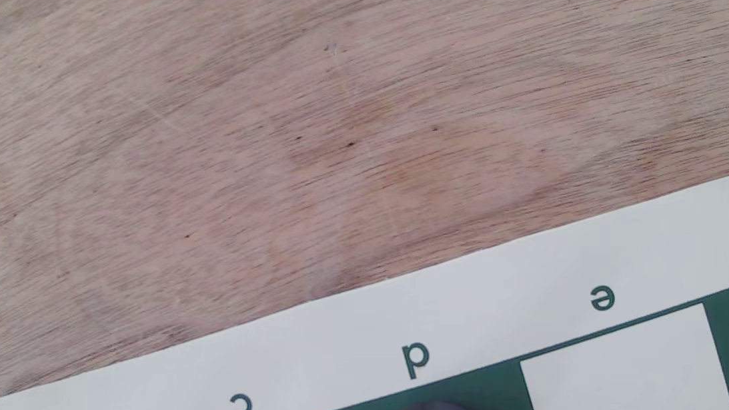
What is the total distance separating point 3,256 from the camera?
18.4cm

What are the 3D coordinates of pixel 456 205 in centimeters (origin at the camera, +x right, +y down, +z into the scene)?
(1.8, 0.0, 16.3)

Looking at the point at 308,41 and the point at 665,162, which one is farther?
the point at 308,41

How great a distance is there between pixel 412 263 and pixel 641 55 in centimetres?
6.5

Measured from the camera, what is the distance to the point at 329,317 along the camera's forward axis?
16.2 centimetres

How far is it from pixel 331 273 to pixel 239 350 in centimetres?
2.5

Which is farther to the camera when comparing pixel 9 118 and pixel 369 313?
pixel 9 118

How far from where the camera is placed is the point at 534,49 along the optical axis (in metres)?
0.168

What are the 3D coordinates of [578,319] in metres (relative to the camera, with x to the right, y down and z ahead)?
(0.041, 0.021, 0.152)

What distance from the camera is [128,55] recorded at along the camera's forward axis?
18.9cm

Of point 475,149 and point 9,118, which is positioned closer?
point 475,149

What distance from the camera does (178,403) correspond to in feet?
0.541

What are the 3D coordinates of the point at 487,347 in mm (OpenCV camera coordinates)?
(23, 27, 154)

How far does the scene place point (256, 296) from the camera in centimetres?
16.7

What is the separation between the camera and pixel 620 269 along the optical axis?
15.2 cm

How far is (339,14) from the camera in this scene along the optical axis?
0.588 feet

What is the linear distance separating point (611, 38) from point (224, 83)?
0.085m

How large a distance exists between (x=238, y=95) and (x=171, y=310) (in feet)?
0.162

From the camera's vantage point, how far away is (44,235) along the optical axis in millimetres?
182

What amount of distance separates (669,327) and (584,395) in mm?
21
